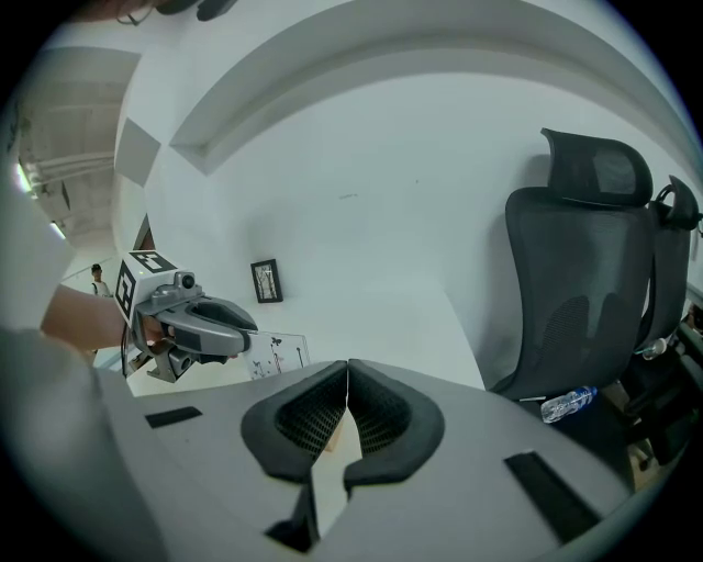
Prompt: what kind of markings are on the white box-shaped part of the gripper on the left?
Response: it has black and white square marker patterns on its faces.

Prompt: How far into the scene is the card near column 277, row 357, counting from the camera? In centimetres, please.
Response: ~14.8 centimeters

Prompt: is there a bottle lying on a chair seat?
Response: yes, there is

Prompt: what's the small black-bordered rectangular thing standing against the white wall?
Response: a picture frame

